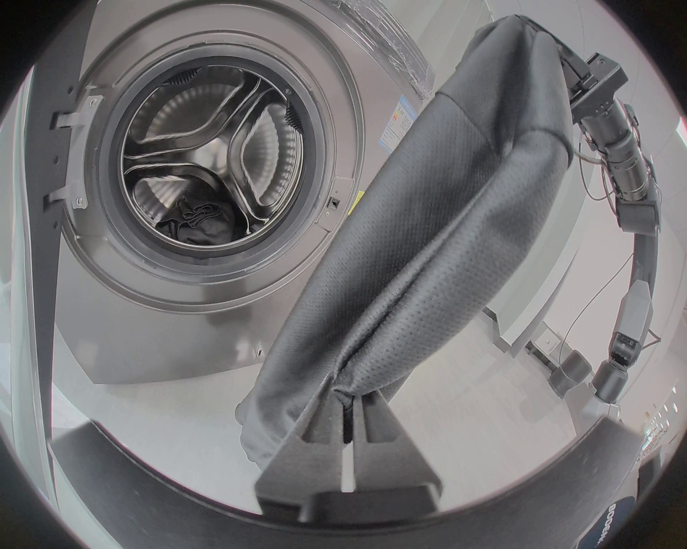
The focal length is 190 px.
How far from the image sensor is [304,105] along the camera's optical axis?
0.19 m

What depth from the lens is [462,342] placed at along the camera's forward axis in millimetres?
1117

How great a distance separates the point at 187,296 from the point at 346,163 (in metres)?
0.34

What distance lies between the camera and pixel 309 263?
1.194ft

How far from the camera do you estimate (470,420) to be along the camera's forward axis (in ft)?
1.77

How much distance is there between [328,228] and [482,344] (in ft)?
5.25

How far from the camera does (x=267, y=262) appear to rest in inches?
12.14

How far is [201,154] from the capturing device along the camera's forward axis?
1.083ft

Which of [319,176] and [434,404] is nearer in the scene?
[319,176]

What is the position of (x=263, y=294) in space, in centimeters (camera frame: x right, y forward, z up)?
(-15.1, 33.6, -3.8)

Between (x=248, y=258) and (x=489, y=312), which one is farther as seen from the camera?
(x=489, y=312)

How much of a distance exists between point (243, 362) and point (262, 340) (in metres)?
0.09

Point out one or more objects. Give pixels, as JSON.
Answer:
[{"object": "cloth", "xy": [444, 235]}]

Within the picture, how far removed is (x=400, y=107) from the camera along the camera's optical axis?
0.26m

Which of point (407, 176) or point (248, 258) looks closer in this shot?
point (407, 176)

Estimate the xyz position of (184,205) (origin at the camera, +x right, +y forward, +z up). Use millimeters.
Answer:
(-353, 323, 154)

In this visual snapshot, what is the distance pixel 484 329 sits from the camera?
1.58 m

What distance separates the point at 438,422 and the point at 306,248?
0.72 m
